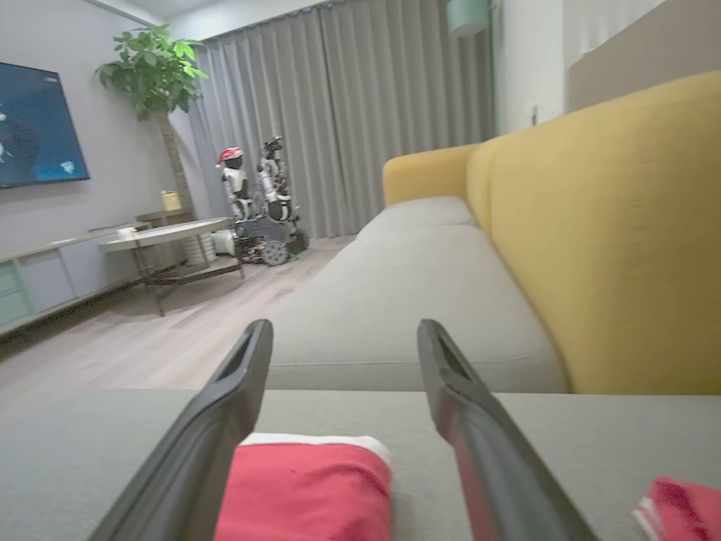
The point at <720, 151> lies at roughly thirty-nine centimetres from the camera.
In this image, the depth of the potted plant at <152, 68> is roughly two hundred ninety-three centimetres.
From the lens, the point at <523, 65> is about two hundred twenty-two centimetres away.
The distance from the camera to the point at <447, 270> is ninety-three centimetres.
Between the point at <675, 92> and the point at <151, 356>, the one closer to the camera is the point at <675, 92>.
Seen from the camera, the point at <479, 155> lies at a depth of one hundred eighty-six centimetres.
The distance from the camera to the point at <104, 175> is two hundred seventy-nine centimetres.
